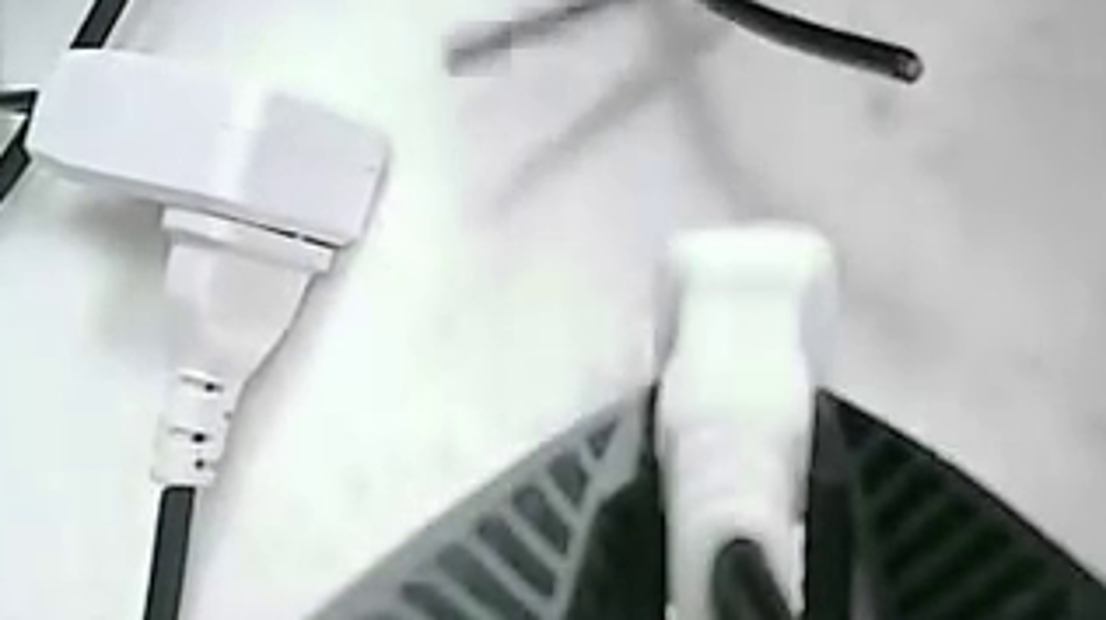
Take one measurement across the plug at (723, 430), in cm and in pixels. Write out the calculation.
Real size ~ 1.2 cm
Endpoints: (654, 423), (811, 440)
Size in pixels = sqrt((811 - 654)**2 + (440 - 423)**2) = 158 px
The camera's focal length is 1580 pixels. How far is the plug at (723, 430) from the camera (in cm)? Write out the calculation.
Depth = focal length * real size / size in pixels = 1580 * 1.2 / 158 = 12.0 cm
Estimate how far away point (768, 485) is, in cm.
11.9
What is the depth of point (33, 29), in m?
0.281
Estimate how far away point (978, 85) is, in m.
0.200
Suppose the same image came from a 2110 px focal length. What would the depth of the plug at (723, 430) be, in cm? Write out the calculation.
Depth = focal length * real size / size in pixels = 2110 * 1.2 / 158 = 16.0 cm
